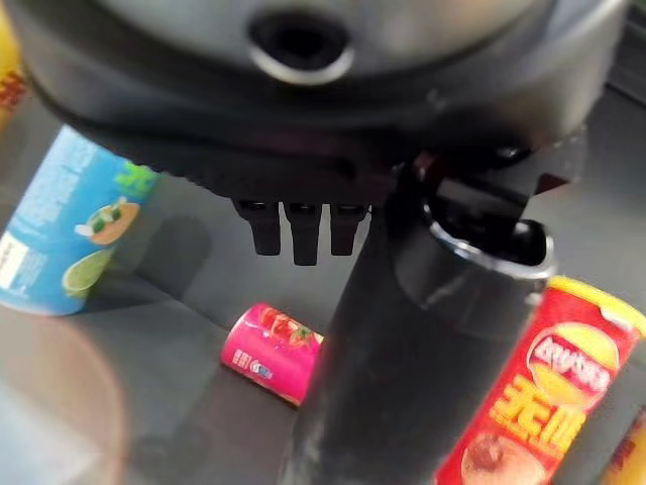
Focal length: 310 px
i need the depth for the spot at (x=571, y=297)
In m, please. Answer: It's about 0.172 m away.
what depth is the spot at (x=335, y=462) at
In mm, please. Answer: 78 mm from the camera.
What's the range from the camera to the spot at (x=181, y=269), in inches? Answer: Close to 14.0 in.
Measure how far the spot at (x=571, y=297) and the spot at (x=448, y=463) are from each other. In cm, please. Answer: About 12.0 cm.
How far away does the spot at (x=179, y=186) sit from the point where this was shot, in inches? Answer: Looks like 14.3 in.
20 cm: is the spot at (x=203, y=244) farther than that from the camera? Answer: Yes.
